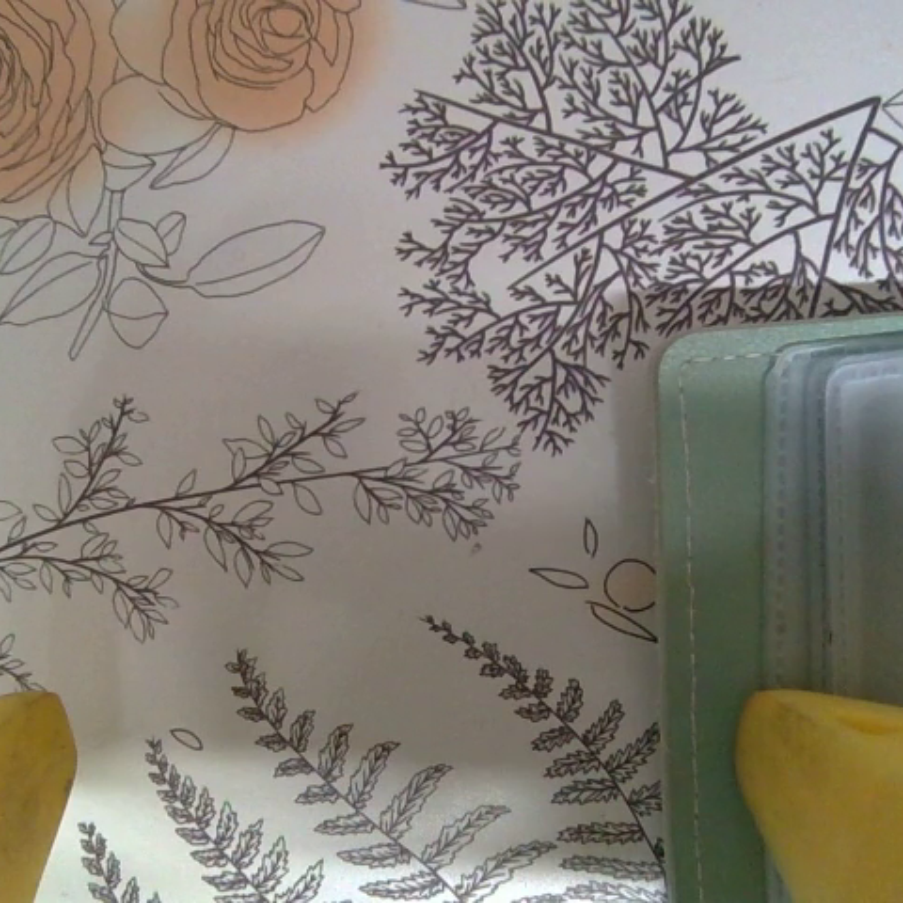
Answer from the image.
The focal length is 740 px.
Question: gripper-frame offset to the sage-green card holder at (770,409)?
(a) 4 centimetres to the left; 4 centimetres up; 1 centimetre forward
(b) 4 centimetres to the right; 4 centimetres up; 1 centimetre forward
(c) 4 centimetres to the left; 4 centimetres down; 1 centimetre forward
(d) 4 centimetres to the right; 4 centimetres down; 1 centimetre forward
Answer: b

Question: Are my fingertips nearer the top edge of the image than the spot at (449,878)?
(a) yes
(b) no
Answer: a

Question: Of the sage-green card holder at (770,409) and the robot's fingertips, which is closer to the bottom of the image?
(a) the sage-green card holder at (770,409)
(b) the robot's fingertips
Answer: b

